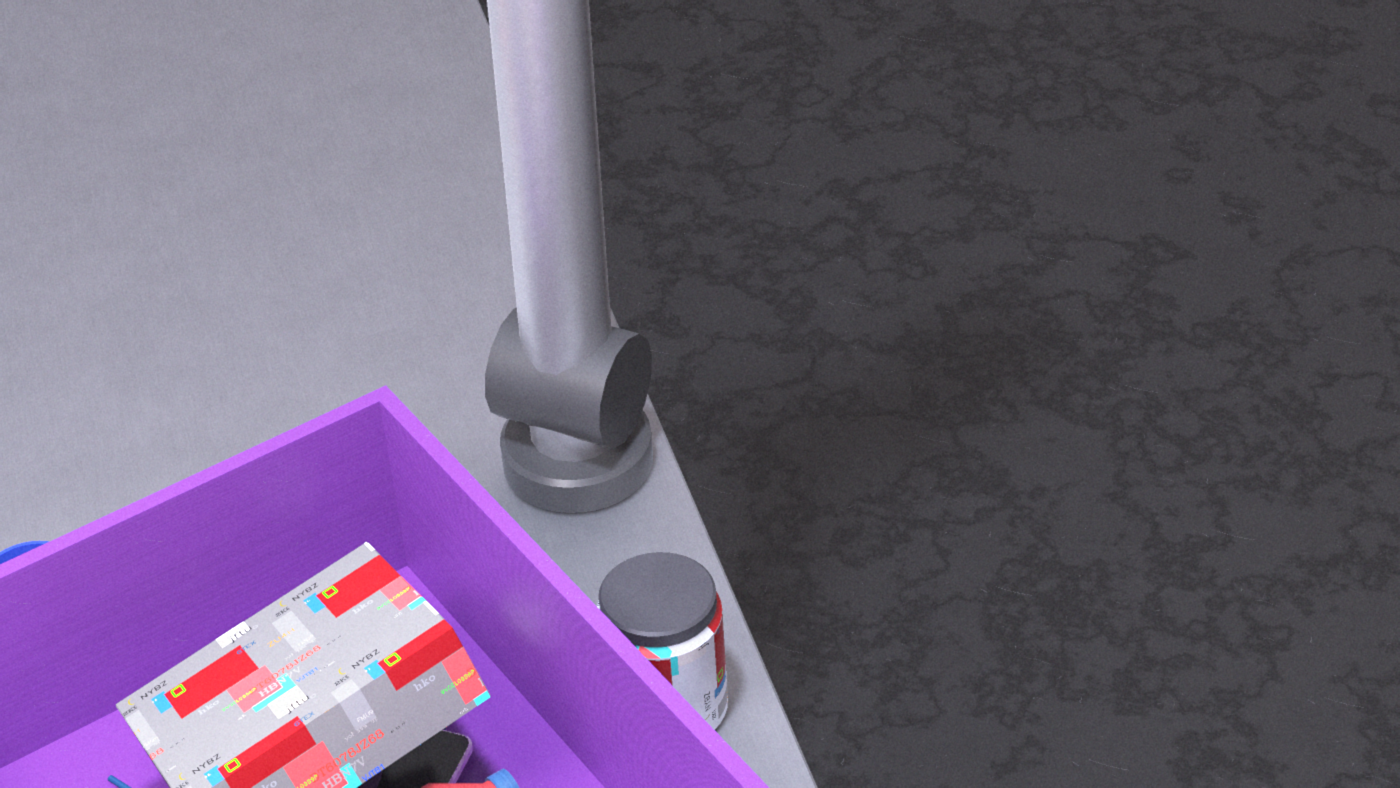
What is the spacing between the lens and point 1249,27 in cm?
400.6

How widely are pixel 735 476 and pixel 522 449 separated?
49.23 inches

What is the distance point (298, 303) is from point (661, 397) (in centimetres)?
118.8

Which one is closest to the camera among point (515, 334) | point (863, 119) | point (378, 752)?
point (378, 752)

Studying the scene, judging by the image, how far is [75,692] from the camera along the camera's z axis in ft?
6.26

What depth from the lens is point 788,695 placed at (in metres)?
3.04

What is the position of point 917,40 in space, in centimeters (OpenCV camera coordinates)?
(32.6, -53.0, 402.3)

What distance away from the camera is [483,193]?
2397 mm

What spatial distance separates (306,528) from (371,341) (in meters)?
0.33

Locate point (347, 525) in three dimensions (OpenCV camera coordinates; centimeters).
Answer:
(-26.0, 9.7, 198.0)

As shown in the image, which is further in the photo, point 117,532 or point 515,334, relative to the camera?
point 515,334

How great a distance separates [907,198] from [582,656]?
6.638 ft

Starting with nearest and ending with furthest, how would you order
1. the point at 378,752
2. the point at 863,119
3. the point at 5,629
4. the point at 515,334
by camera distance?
the point at 378,752
the point at 5,629
the point at 515,334
the point at 863,119

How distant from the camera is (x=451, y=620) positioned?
2.00 m

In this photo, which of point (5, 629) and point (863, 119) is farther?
point (863, 119)

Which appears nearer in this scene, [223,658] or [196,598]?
[223,658]

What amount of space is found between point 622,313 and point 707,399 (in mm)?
212

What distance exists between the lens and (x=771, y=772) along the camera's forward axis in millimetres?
1873

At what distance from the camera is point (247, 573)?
194.6cm

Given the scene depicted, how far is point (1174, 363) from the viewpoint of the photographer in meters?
3.44

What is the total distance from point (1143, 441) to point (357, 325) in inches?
53.69

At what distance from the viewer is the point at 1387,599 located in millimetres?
3111

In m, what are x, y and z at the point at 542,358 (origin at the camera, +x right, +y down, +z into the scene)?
(-0.118, -0.027, 2.011)
